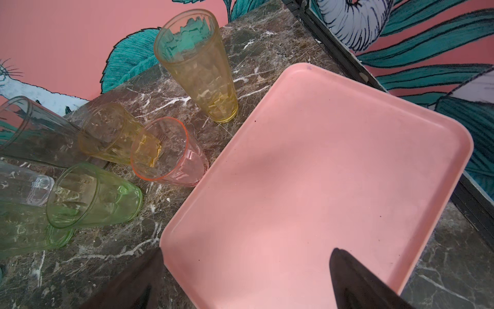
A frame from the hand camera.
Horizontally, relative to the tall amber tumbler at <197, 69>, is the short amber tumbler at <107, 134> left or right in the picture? left
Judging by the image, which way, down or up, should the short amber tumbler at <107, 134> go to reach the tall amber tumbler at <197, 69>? up
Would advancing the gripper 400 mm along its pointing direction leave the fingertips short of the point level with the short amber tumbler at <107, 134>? no
